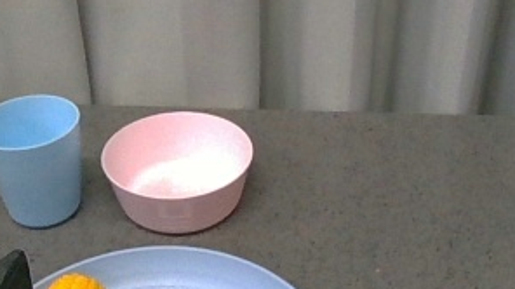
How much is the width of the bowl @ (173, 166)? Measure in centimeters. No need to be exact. Around 11 centimeters
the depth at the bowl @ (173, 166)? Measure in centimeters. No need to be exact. Around 60 centimeters
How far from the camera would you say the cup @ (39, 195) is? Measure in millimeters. Around 517 millimeters
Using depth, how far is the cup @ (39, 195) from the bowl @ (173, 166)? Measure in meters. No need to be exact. Around 0.12 meters
